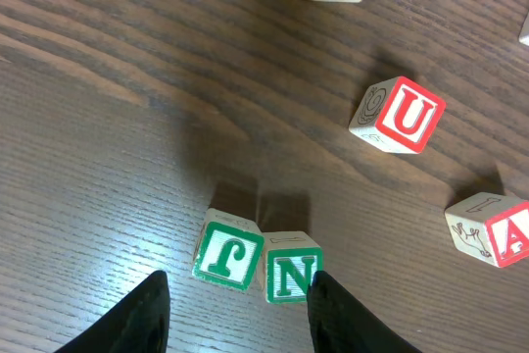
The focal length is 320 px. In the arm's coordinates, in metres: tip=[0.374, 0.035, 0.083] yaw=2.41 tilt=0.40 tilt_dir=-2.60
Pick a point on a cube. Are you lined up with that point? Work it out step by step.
Cube: at (230, 241)
Spot straight below the gripper: (218, 236)
Gap right in the picture ≈ 0.006 m
Gap up in the picture ≈ -0.002 m
Picture right, in the arm's axes = (cos(yaw), sin(yaw)) = (cos(2.41), sin(2.41)) = (-0.744, 0.668)
Picture up, in the arm's axes = (-sin(yaw), cos(yaw)) = (-0.668, -0.744)
Move = gap right · picture right + gap up · picture up = 0.006 · (-0.744, 0.668) + (-0.002) · (-0.668, -0.744) = (-0.003, 0.005) m
New position = tip + move = (0.374, 0.035) + (-0.003, 0.005) = (0.371, 0.040) m
Distance to move = √((-0.003)² + 0.005²) = 0.006 m
Lined up (within 0.02 m)? 0.006 < 0.02, so yes
